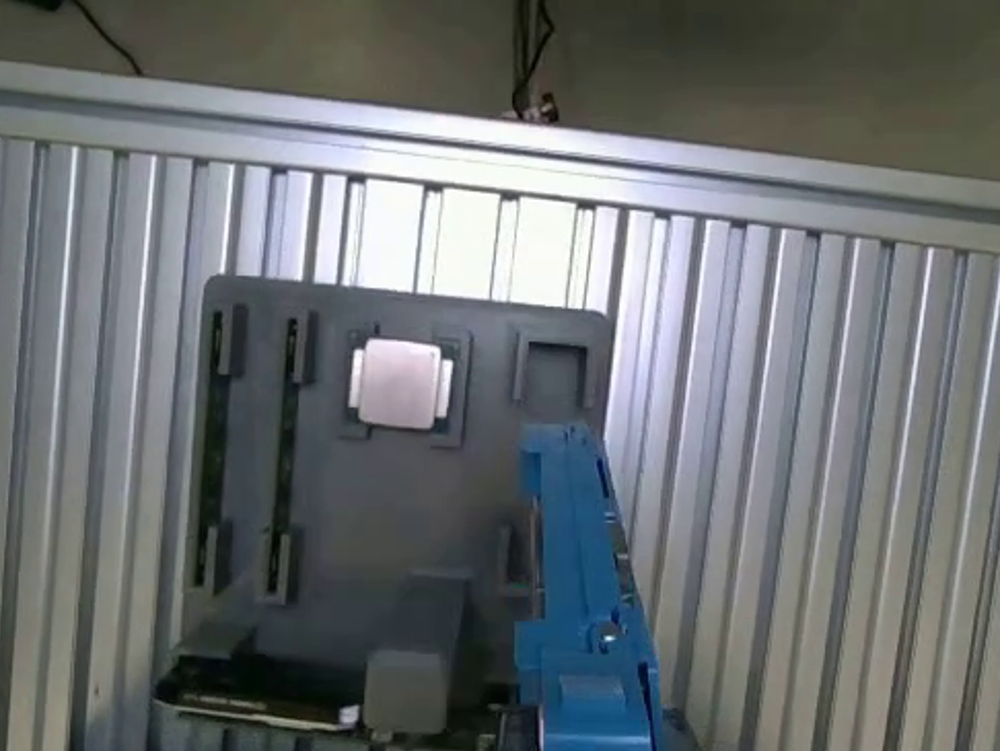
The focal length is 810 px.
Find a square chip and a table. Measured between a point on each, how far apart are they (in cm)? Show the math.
Square chip: pixel (400, 383), depth ≈ 39.4 cm
Table: pixel (900, 490), depth ≈ 42.8 cm
Gap in the image plane ≈ 26.5 cm
Depth gap = 42.8 − 39.4 = 3.4 cm
Total distance = √(gap in the image plane² + depth gap²) = √(26.5² + 3.4²) = 26.7 cm
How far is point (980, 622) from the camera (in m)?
0.44
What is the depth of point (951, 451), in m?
0.43
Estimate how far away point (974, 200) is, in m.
0.42
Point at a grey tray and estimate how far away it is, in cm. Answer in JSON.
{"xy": [313, 511], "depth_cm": 40.9}
